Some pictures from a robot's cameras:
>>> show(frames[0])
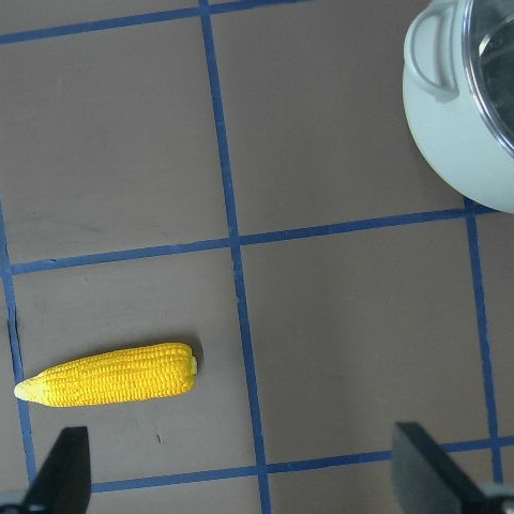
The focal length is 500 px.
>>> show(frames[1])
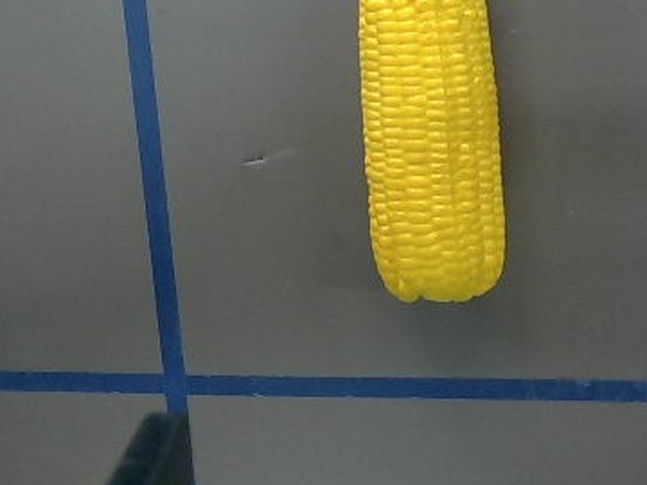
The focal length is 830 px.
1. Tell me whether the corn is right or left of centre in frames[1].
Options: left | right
right
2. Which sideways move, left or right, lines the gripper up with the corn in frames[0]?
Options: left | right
left
